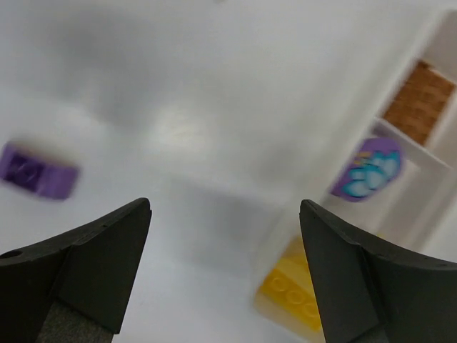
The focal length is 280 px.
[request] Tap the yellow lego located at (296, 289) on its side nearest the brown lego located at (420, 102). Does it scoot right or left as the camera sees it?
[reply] left
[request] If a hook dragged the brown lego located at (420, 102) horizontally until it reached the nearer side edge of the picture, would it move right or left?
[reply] right
